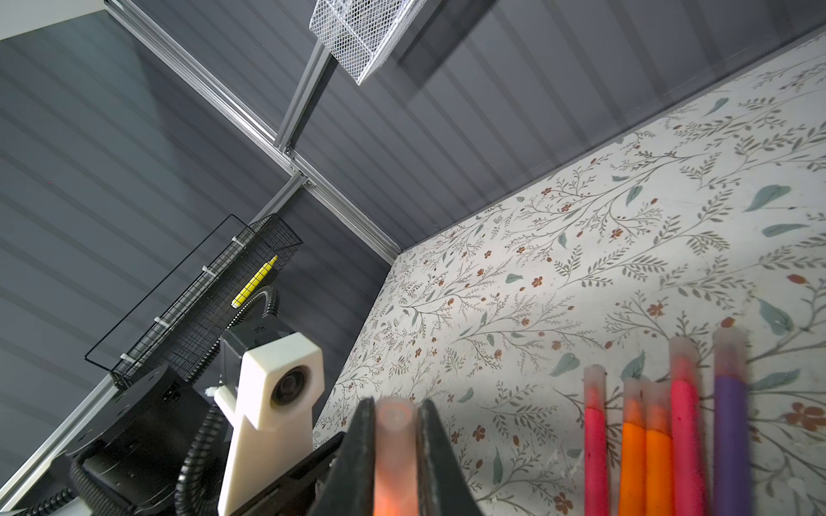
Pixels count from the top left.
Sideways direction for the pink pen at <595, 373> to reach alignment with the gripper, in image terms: left.
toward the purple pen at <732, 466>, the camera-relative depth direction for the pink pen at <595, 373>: closer
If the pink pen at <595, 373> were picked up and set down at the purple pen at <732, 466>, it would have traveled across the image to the right.
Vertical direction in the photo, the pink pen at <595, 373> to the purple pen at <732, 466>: down.
